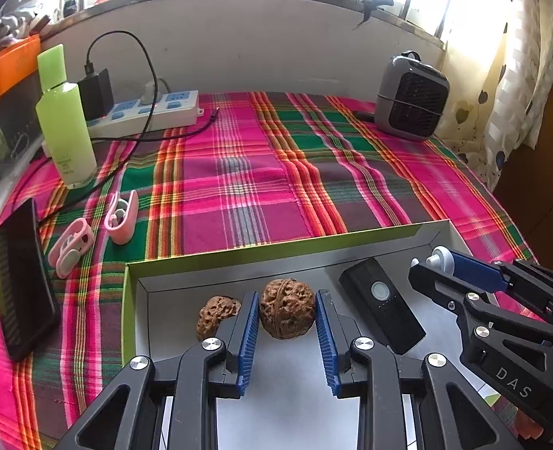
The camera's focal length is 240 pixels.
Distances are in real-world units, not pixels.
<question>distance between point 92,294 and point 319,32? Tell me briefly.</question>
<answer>Roughly 547mm.</answer>
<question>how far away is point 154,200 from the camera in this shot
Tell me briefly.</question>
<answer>Maybe 192mm.</answer>
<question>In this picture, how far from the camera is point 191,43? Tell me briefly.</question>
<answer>342mm or so.</answer>
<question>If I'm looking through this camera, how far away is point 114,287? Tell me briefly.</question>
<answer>Close to 137mm.</answer>
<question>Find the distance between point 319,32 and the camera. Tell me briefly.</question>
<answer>Approximately 376mm.</answer>
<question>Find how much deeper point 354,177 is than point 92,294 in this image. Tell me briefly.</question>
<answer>Close to 107mm.</answer>
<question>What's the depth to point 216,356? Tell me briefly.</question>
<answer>Somewhere near 71mm.</answer>
